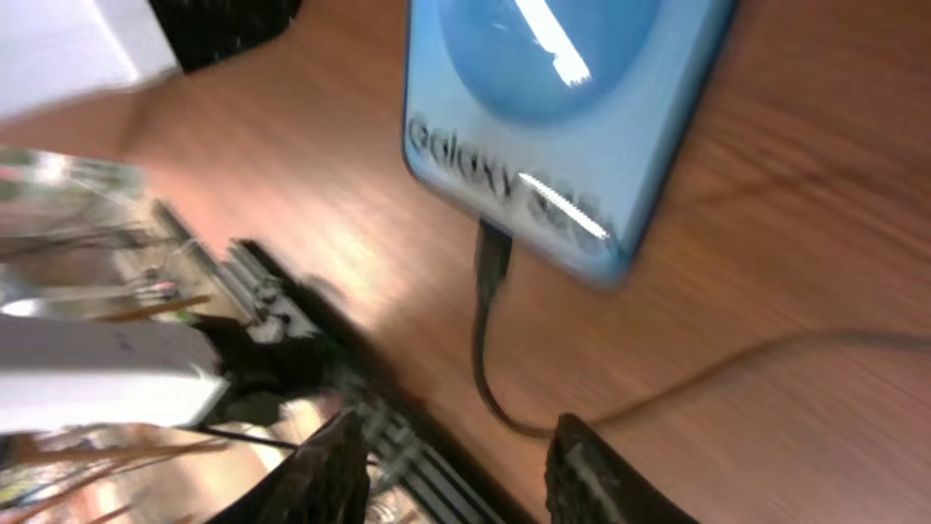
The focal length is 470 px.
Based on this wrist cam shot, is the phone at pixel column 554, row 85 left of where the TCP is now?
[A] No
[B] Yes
[A]
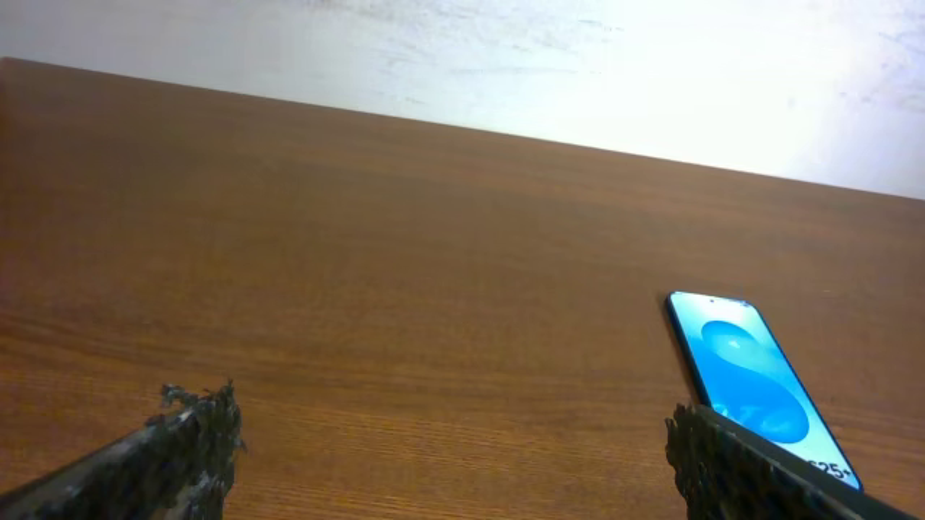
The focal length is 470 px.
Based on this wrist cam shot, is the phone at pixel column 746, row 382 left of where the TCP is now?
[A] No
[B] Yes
[A]
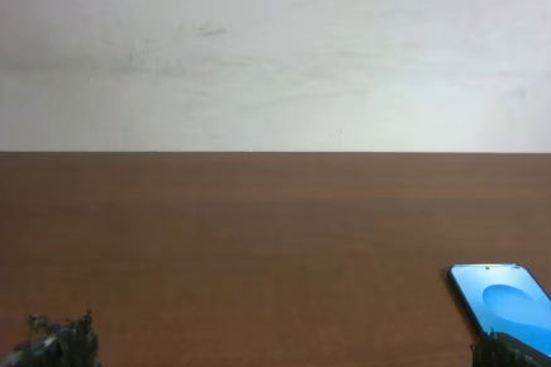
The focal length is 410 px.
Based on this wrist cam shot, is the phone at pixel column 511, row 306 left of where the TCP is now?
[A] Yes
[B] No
[B]
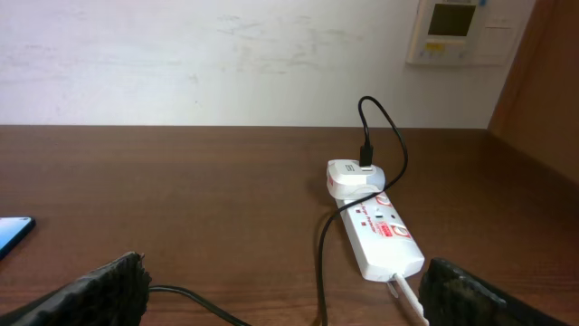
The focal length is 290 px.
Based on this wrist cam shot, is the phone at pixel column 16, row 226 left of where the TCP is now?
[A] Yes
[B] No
[A]
